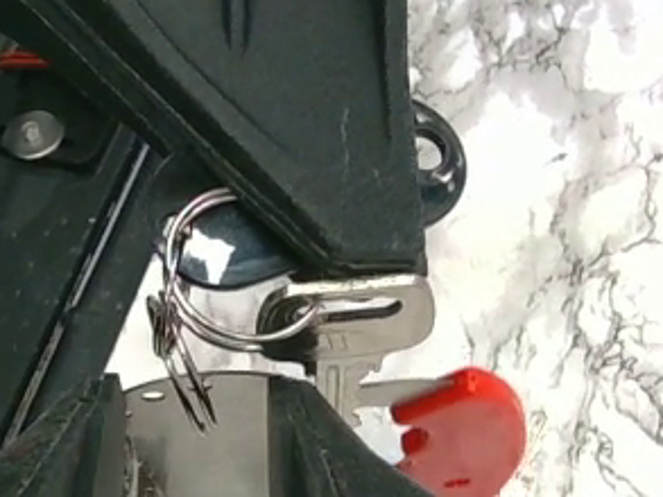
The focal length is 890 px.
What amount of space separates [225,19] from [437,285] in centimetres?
28.1

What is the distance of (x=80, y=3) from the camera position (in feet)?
0.390

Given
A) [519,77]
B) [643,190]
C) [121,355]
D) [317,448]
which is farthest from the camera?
[519,77]

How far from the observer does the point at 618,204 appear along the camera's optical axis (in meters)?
0.417

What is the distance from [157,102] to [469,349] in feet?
0.897

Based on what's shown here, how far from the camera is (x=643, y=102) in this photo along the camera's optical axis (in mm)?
451

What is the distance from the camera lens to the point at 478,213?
413 millimetres

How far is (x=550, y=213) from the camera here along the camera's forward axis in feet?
1.358

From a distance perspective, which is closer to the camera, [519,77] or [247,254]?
[247,254]

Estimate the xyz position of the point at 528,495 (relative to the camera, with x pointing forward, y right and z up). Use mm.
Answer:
(341, 74, -94)

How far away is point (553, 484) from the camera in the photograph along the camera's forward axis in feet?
1.129

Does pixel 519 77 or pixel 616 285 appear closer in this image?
pixel 616 285

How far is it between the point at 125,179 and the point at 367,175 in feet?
1.062

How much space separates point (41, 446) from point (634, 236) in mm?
347

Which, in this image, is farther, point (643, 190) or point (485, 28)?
point (485, 28)

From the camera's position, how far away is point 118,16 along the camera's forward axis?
0.115 meters

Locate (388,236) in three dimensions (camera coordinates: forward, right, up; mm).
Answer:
(117, 7, 2)

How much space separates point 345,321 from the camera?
0.120 metres

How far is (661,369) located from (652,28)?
0.644 feet

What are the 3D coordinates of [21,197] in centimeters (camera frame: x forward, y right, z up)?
(41.4, -14.9, 2.5)

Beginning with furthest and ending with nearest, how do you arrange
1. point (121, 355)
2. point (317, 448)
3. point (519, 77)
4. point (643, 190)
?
point (519, 77), point (643, 190), point (121, 355), point (317, 448)

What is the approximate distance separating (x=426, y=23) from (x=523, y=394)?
21.3 cm

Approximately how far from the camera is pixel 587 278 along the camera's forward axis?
39.5 cm
